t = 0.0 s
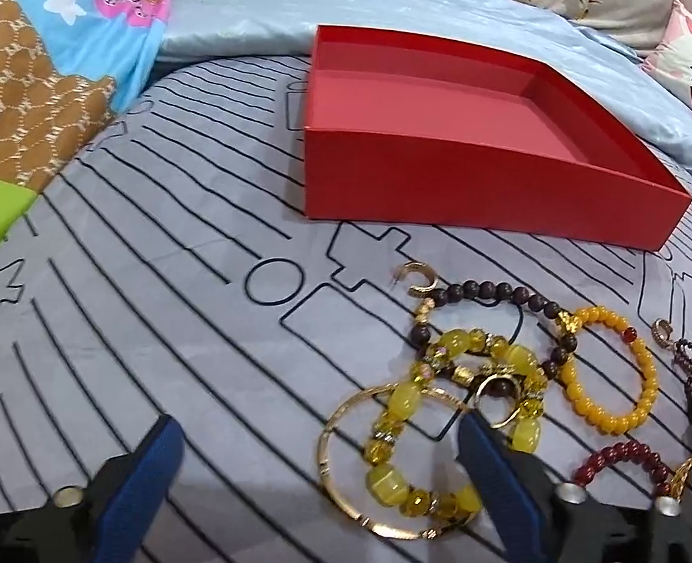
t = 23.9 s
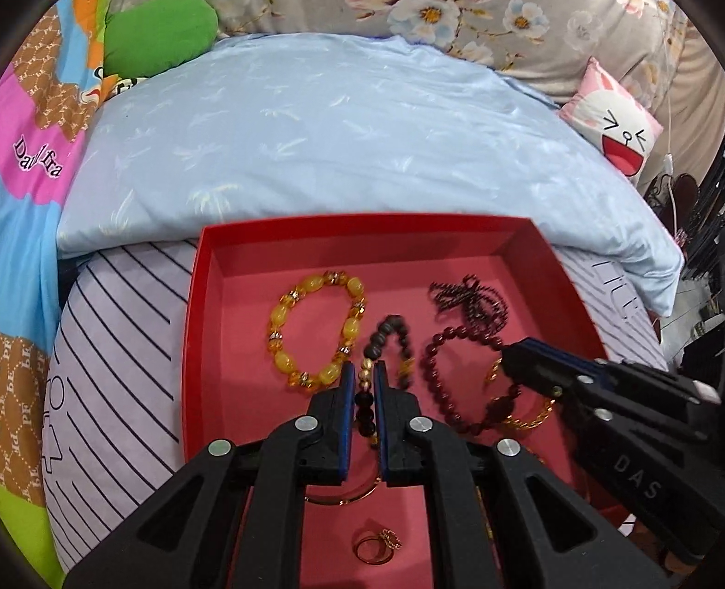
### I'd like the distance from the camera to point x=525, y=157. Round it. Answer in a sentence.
The depth is 31 cm.

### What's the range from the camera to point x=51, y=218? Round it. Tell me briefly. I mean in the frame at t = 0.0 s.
Depth: 18 cm.

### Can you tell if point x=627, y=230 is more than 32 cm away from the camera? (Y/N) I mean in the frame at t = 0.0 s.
N.

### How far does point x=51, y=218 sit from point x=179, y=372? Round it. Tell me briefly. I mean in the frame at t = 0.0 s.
Roughly 14 cm in a straight line.

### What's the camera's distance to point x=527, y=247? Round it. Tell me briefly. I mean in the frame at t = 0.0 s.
About 19 cm.

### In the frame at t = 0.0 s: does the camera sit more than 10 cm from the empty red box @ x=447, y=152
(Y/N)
Y.

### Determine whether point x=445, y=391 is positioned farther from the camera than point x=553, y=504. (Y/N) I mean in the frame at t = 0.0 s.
Y.

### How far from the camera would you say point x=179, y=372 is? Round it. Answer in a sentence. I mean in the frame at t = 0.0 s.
Its depth is about 13 cm.

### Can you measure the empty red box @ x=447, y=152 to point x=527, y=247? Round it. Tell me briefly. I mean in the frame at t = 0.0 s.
Around 7 cm, point to point.

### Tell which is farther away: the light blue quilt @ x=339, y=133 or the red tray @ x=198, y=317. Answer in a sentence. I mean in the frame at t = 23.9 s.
The light blue quilt is further away.

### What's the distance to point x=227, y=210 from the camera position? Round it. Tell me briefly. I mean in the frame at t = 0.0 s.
Roughly 19 cm from the viewpoint.

